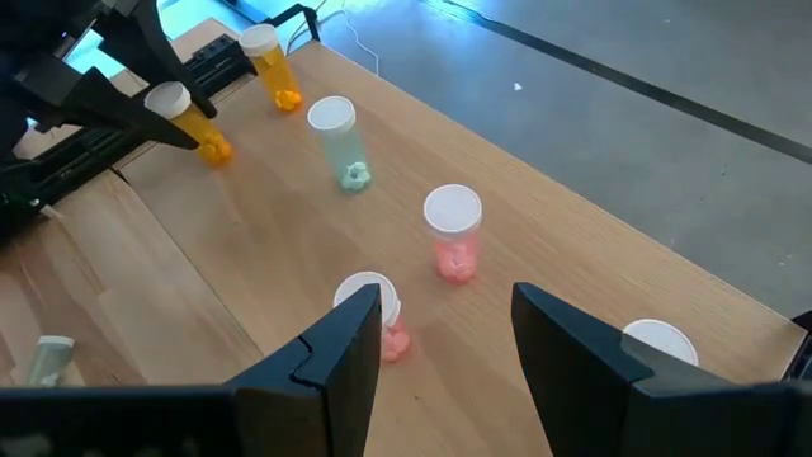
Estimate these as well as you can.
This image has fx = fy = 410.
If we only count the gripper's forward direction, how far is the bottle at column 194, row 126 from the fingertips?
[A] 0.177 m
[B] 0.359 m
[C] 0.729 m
A

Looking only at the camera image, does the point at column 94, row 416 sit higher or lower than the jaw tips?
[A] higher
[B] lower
B

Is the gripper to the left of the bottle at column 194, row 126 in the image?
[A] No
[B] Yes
A

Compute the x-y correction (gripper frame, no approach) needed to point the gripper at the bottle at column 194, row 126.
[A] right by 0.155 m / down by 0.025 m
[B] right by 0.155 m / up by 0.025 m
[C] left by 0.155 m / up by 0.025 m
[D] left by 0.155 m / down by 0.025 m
C

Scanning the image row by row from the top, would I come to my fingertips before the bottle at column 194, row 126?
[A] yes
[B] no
B

